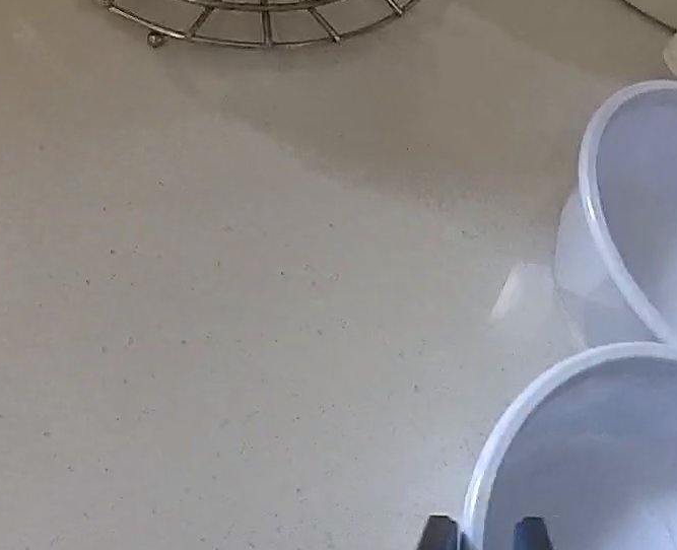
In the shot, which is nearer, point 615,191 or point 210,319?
point 210,319

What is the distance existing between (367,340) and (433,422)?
32 mm

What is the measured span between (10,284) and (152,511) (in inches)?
3.07

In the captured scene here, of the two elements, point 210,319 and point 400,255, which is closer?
point 210,319

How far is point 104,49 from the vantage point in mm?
254

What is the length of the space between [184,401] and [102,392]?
0.077 ft

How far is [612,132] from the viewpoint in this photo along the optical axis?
0.237 metres

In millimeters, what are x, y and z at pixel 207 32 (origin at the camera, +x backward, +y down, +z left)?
(-266, -87, 50)

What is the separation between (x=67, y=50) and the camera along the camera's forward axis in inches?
9.86

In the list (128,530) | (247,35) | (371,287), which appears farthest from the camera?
(247,35)

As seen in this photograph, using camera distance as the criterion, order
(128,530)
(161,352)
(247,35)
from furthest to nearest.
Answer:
(247,35), (161,352), (128,530)

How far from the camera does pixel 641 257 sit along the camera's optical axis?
0.883ft

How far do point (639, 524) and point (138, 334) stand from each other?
152 millimetres

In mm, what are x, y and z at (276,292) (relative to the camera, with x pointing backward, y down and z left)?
(-230, 5, 19)

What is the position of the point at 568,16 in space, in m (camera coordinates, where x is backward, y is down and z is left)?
(-0.322, -0.119, -0.099)

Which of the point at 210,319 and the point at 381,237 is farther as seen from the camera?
the point at 381,237

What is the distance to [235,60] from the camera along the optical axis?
26.5 cm

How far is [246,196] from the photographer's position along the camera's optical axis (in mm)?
242

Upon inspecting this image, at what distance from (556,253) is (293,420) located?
0.353 feet

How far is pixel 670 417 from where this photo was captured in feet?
0.619

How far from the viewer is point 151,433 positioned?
0.665 feet

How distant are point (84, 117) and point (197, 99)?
0.127 ft

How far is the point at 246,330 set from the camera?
0.730 feet
